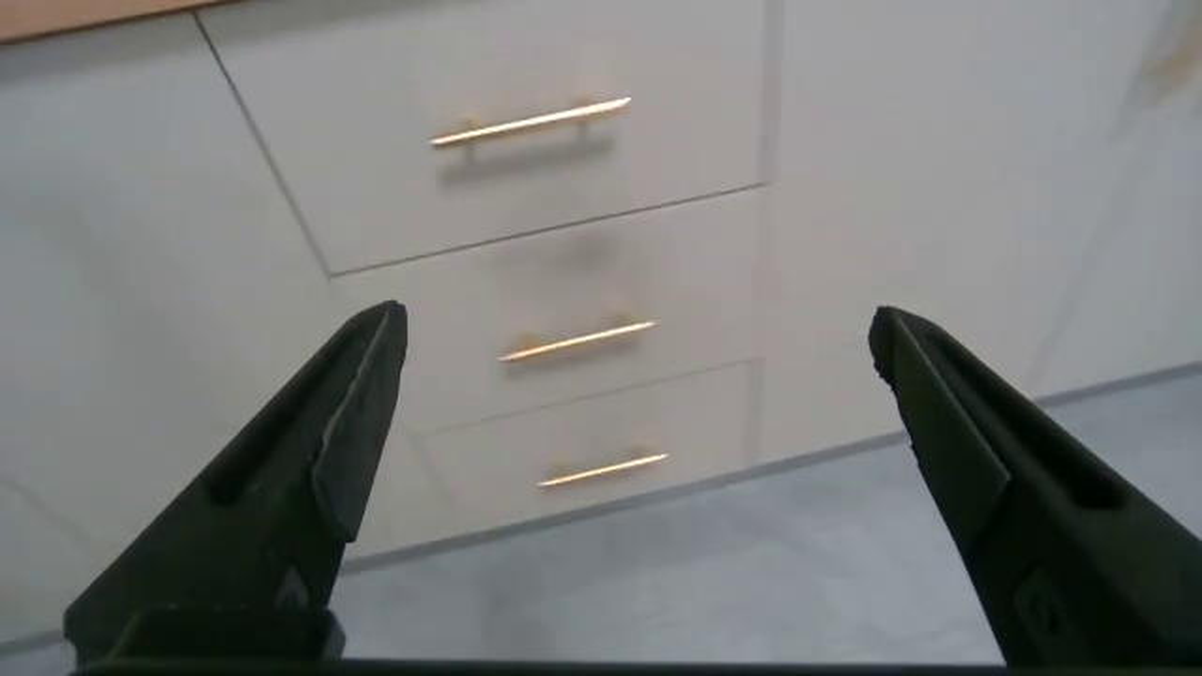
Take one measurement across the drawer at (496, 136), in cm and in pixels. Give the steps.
Real size ≈ 40.3 cm
Endpoints: (263, 136), (757, 136)
Size in pixels = 757 - 263 = 494 px
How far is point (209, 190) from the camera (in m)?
0.473
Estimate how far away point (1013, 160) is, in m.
0.634
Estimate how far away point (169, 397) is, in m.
0.593
